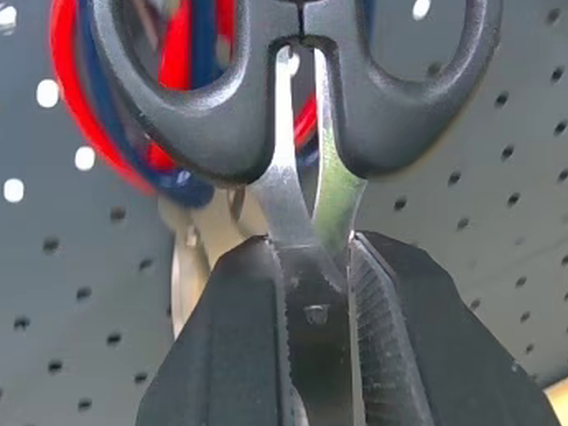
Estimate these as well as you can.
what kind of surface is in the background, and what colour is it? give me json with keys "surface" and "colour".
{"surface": "pegboard", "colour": "grey"}
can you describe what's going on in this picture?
a pair of scissors with dark handles is between the dark jaws of a gripper, with its metal blades pointing down between them. behind it are blurry red and blue handles with metal parts below. the backdrop is a grey panel dotted with small holes.
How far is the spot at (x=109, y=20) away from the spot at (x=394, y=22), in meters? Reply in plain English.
The distance separating the spot at (x=109, y=20) and the spot at (x=394, y=22) is roughly 0.128 m.
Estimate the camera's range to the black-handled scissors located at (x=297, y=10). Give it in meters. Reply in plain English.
From the viewpoint of this photo, the black-handled scissors located at (x=297, y=10) is 0.097 m away.
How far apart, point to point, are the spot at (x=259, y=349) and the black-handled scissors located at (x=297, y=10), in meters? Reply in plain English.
As the crow flies, the spot at (x=259, y=349) to the black-handled scissors located at (x=297, y=10) is 0.052 m.
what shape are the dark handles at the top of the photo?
rounded loops
